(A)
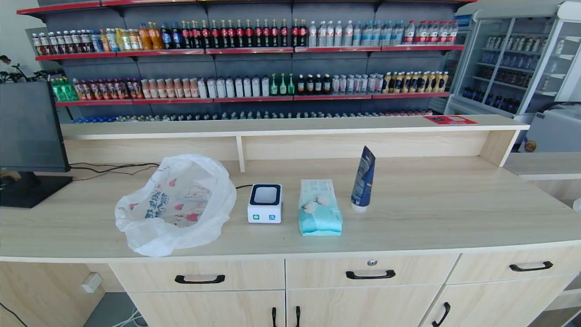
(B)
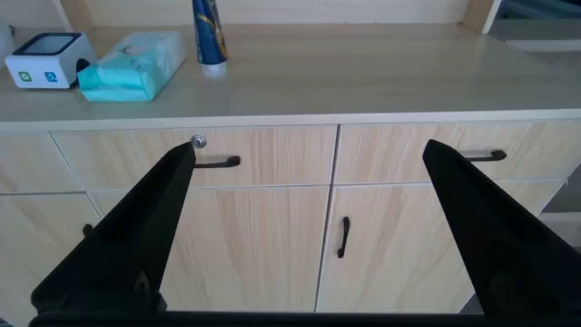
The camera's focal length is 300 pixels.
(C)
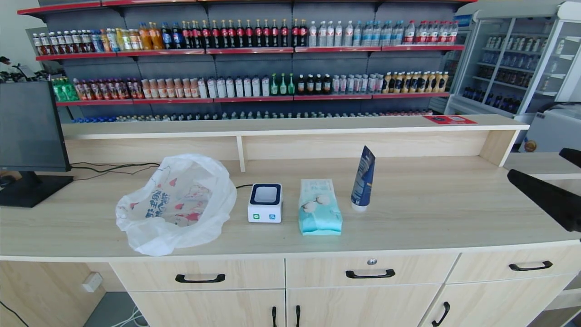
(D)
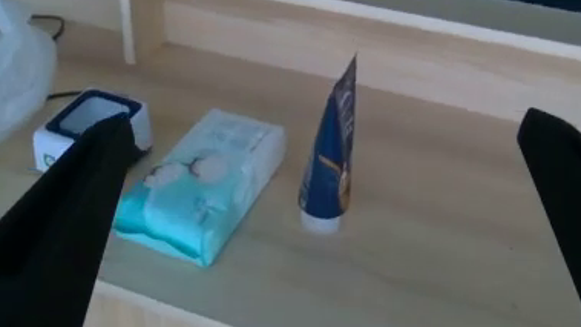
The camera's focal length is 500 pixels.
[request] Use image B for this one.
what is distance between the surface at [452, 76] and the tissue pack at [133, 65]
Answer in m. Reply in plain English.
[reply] As the crow flies, the surface at [452, 76] to the tissue pack at [133, 65] is 0.571 meters.
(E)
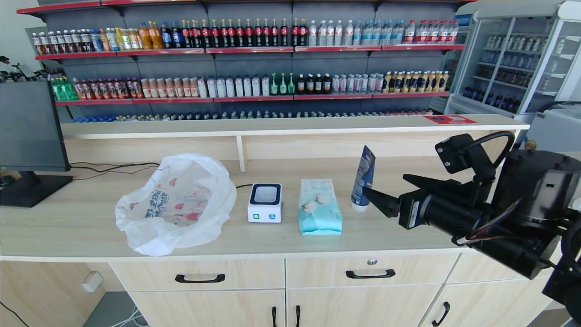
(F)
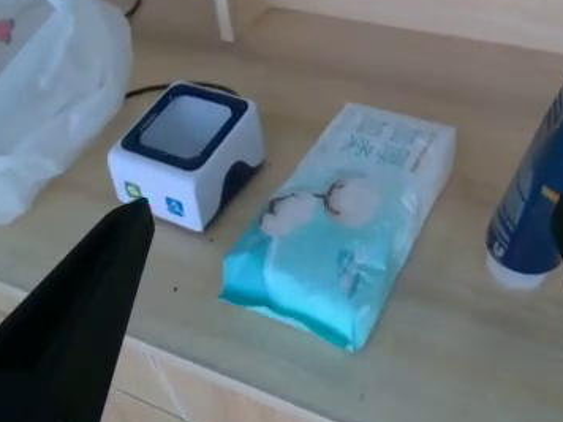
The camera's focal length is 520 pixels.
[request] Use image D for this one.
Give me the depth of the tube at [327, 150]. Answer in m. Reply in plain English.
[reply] From the lens, the tube at [327, 150] is about 0.490 meters away.
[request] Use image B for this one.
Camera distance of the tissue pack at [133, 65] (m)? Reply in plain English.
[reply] Looking through the camera, the tissue pack at [133, 65] is about 0.456 meters away.
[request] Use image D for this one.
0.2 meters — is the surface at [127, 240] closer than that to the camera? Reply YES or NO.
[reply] NO
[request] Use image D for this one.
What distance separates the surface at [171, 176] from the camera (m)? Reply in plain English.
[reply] The camera is separated from the surface at [171, 176] by 0.526 meters.
